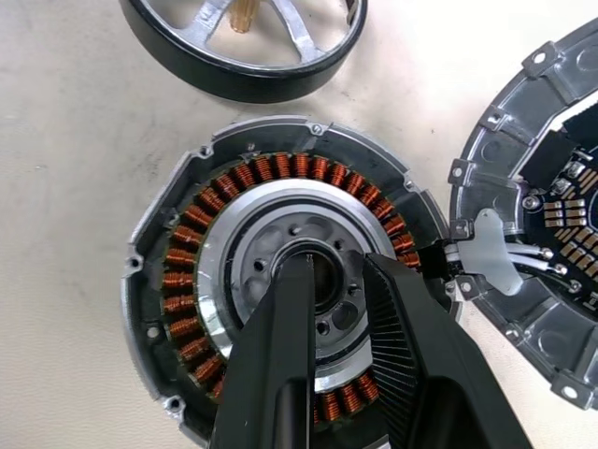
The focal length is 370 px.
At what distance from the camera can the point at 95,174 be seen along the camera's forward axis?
4.48 inches

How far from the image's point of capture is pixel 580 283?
0.091 m

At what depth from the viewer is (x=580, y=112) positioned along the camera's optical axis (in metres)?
0.094

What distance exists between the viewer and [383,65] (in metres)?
0.156

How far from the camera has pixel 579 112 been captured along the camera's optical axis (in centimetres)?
9.4

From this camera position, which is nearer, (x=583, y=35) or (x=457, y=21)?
(x=583, y=35)

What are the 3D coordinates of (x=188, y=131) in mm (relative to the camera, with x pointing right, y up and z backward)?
(-36, 31, -126)

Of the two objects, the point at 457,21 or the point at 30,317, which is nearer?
the point at 30,317

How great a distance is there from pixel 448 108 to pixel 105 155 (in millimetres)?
139

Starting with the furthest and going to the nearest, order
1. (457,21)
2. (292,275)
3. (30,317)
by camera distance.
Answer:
(457,21) → (30,317) → (292,275)

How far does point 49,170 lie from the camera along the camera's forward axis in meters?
0.110

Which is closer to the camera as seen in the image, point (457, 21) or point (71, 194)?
point (71, 194)

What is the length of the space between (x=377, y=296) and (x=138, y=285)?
2.34 inches

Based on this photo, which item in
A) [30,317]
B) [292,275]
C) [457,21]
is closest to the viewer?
[292,275]

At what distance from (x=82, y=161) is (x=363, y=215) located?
0.289 ft

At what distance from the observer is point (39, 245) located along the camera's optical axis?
0.346 feet

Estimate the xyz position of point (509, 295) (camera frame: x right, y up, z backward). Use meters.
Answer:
(0.057, -0.019, -0.097)

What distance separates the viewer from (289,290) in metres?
0.074

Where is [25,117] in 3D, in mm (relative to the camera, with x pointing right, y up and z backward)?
(-82, 32, -111)

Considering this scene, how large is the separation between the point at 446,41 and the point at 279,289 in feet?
0.503

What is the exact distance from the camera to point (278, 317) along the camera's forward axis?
0.067m

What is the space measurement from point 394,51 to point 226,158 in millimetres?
97

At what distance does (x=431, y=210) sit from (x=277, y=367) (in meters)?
0.079
